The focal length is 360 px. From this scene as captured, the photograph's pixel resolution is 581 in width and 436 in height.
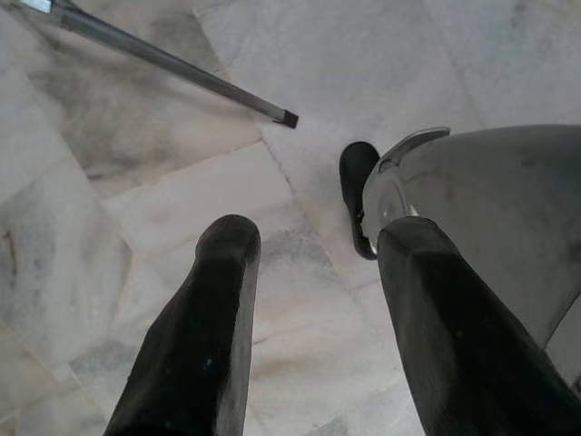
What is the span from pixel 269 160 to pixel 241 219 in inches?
19.31

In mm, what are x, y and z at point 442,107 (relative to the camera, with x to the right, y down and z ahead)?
(234, -178, 552)

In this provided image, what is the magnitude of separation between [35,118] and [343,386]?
2.262ft

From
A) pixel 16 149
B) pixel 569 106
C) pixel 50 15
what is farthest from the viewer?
pixel 16 149

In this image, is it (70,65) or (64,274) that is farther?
(64,274)

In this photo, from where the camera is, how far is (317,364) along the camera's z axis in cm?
63.3

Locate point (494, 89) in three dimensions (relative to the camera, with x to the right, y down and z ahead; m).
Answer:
(0.310, -0.203, 0.543)

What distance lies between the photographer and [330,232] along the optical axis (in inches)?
23.40

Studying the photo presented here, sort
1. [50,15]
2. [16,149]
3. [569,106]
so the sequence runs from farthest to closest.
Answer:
[16,149] > [569,106] > [50,15]

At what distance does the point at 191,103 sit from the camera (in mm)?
566

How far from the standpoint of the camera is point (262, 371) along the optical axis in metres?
0.632

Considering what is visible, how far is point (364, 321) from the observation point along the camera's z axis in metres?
0.614

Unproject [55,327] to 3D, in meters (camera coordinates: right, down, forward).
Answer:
(-0.426, 0.189, 0.658)

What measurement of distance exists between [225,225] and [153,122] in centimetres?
54.4

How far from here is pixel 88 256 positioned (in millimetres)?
627

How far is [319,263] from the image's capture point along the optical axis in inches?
23.78

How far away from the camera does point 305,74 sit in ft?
1.825

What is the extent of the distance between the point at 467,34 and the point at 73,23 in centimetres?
51.5

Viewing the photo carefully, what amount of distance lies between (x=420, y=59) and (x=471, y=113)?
11.4 centimetres

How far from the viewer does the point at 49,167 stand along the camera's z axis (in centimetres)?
60.5

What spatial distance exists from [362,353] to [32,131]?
2.196 feet

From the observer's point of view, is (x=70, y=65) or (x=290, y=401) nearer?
(x=70, y=65)
